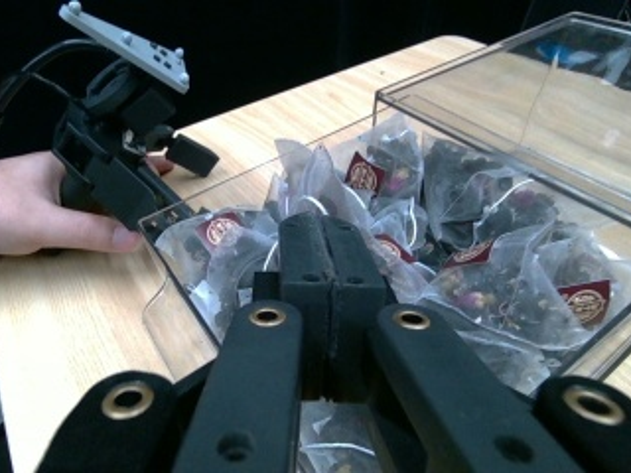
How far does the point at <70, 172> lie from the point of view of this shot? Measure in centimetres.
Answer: 24.0
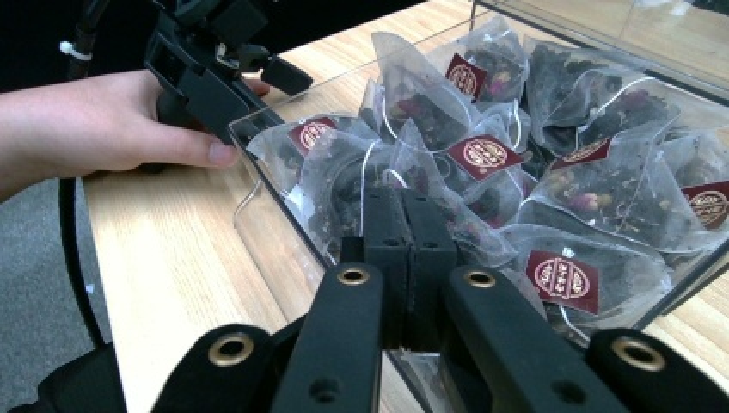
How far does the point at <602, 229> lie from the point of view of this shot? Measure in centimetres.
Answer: 11.8
